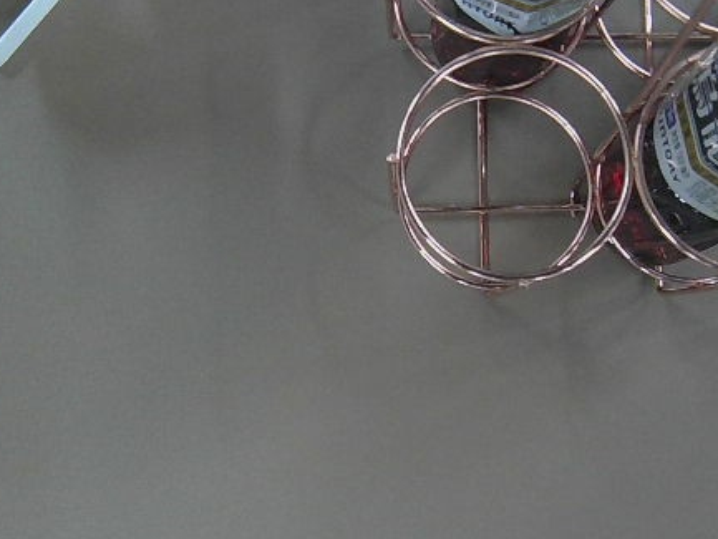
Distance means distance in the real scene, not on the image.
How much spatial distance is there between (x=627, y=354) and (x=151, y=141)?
0.855 ft

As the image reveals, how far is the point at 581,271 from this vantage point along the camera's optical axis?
0.379 m

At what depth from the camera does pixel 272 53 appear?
1.314 feet

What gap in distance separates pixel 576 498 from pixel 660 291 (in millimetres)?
111

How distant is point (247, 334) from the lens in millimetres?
387

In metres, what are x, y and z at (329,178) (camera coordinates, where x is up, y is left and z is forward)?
(0.046, 0.015, 0.392)

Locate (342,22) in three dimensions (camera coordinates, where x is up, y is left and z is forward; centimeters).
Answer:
(12.6, 0.8, 40.0)

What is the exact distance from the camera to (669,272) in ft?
1.230

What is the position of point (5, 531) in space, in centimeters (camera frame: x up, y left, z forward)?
(-12.8, 17.1, 38.6)

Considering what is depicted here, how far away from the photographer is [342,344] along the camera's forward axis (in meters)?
0.384

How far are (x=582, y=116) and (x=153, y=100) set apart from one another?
21.7 centimetres

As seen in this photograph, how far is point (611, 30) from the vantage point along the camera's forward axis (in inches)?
15.37

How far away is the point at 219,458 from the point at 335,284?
4.03 inches

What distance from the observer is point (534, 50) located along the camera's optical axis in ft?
0.889

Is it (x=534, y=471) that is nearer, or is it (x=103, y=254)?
(x=534, y=471)

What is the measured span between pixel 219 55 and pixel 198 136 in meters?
0.043

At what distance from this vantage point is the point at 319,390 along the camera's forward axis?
0.382m

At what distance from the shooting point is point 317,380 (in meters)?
0.383

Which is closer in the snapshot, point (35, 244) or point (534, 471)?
point (534, 471)

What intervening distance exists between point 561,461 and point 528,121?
17.1 cm

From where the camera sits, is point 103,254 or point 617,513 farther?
point 103,254
